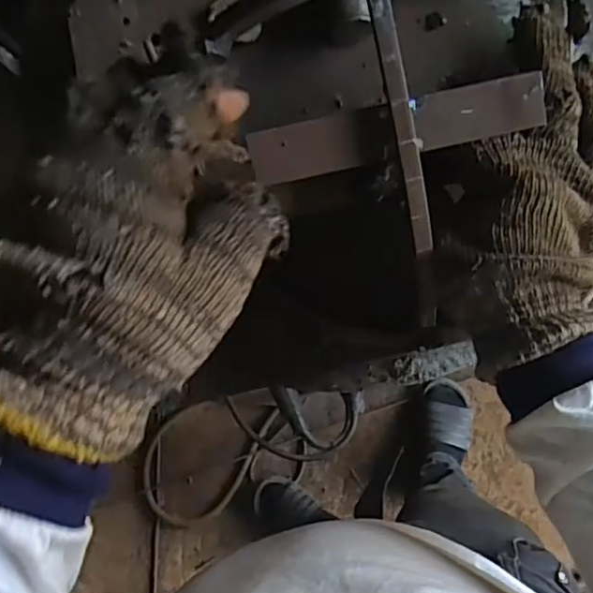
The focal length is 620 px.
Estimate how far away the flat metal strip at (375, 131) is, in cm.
31.2
